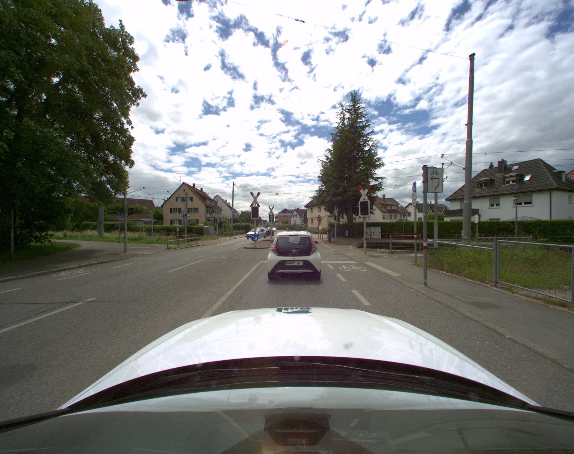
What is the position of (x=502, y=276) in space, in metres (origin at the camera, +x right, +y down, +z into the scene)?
(5.46, 1.30, 5.55)

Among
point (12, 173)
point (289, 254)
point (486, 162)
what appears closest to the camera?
point (289, 254)

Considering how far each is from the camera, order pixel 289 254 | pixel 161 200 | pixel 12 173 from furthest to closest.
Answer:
pixel 161 200 → pixel 12 173 → pixel 289 254

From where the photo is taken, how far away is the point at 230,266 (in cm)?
888

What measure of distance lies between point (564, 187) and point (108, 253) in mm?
46079

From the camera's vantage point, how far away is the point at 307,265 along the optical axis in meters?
6.10

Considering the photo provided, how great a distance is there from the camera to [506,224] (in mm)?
20962

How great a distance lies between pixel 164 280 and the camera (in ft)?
21.3

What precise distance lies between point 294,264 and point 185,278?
3515 mm

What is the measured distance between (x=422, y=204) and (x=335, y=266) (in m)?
74.0

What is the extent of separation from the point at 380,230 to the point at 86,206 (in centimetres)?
7437

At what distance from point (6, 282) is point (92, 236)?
23.9 m

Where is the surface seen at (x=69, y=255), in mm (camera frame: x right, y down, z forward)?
(-12241, 1635, 11891)

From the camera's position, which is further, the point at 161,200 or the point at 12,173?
the point at 161,200

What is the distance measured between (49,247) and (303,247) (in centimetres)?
1783

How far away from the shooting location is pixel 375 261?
9.63m

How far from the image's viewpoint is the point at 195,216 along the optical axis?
53775 mm

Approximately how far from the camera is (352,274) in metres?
7.16

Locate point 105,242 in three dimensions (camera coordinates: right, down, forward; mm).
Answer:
(-18748, 1632, 21653)

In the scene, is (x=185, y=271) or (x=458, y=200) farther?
(x=458, y=200)

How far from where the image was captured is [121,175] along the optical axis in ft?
47.8

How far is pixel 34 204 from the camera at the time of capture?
1237 cm

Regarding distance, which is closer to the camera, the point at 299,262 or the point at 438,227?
the point at 299,262
